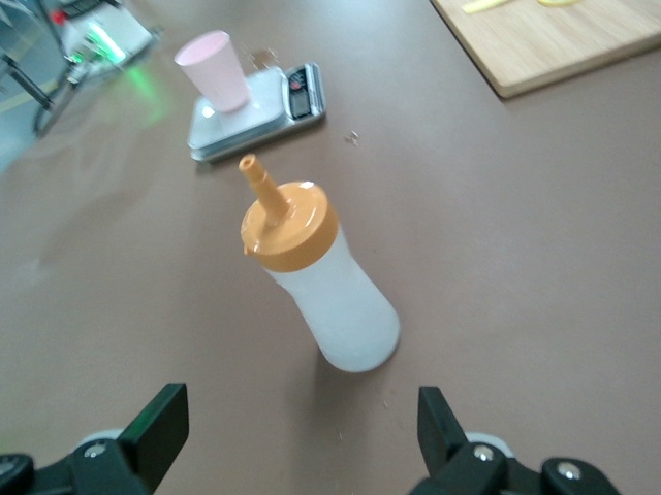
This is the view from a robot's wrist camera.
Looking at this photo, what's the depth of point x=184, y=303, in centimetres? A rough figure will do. 43 cm
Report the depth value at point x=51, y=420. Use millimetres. 396 mm
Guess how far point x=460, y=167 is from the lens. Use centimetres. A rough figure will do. 41 cm
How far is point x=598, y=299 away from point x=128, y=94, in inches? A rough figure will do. 36 in
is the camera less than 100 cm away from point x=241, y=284 yes
